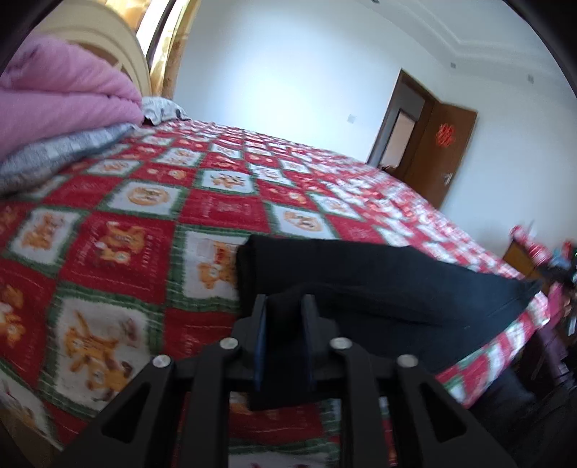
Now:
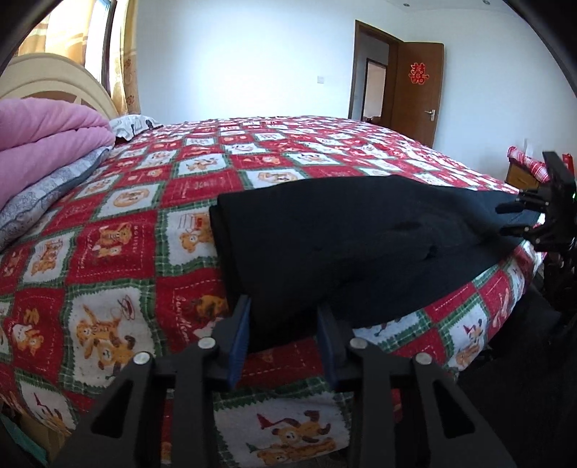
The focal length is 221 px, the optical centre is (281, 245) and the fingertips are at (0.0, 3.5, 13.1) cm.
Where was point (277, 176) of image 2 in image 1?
[302, 220]
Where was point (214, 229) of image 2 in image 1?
[239, 270]
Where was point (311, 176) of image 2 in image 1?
[335, 229]
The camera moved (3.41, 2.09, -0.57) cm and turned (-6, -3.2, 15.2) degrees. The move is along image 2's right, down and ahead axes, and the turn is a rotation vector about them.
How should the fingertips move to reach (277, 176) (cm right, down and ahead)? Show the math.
In image 1: (302, 220)
Lens distortion: small
Corrected for the turn = (302, 220) rotated by (6, 3.2, -15.2) degrees = (304, 190)
Shift in x = 304 - 277 = 27 px
Pixels from centre = 304 - 281 = 23 px
Depth = (focal length × move right - pixels from centre × move ahead) / shift = (221 × 3.41 - 23 × (-0.57)) / 27 = (753.61 - (-13.11)) / 27 = 766.72 / 27 = 28.4 cm
Right of the camera ≈ -0.6 cm
Down from the camera ≈ -9.2 cm
From the fingertips = (right, down, depth) - fingertips = (-0.6, -9.2, 28.4) - (0.0, 3.5, 13.1) = (-0.6, -12.7, 15.3) cm
Between the fingers? no
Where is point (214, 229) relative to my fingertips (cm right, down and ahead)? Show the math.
In image 1: (239, 270)
Lens distortion: small
Corrected for the turn = (239, 270) rotated by (6, 3.2, -15.2) degrees = (257, 255)
Shift in x = 257 - 214 = 43 px
Pixels from centre = 257 - 281 = -24 px
Depth = (focal length × move right - pixels from centre × move ahead) / shift = (221 × 3.41 - (-24) × (-0.57)) / 43 = (753.61 - 13.68) / 43 = 739.93 / 43 = 17.2 cm
Right of the camera ≈ -5.4 cm
Down from the camera ≈ -1.3 cm
From the fingertips = (right, down, depth) - fingertips = (-5.4, -1.3, 17.2) - (0.0, 3.5, 13.1) = (-5.4, -4.8, 4.1) cm
Between the fingers? no
